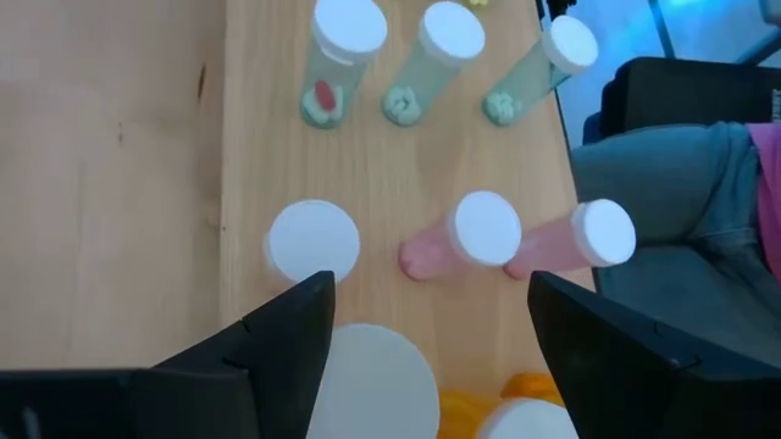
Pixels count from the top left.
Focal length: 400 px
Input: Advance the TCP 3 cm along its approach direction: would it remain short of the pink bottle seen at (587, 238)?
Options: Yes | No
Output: Yes
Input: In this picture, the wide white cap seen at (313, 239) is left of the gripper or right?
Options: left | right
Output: left
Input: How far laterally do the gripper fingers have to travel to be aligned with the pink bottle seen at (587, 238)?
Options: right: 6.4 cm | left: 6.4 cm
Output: right: 6.4 cm
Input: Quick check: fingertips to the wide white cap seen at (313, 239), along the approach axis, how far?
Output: 1.0 cm
